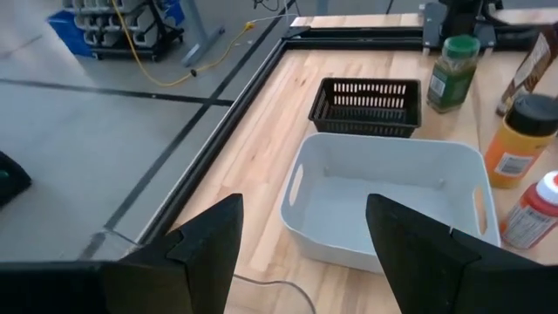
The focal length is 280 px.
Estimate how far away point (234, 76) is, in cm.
231.3
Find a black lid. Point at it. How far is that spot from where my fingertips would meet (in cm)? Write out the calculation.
Where the fingertips would meet: pixel (307, 208), depth ≈ 11.0 cm
Black lid: pixel (532, 117), depth ≈ 27.6 cm
Ahead = object depth - fingertip depth = 27.6 - 11.0 = 16.6 cm
Right of the fingertips ≈ 23.9 cm
Down from the fingertips ≈ -6.1 cm
Total distance = √(ahead² + right² + down²) = √(16.6² + 23.9² + (-6.1)²) = 29.7 cm
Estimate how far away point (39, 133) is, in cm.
222.7
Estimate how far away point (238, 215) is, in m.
0.096
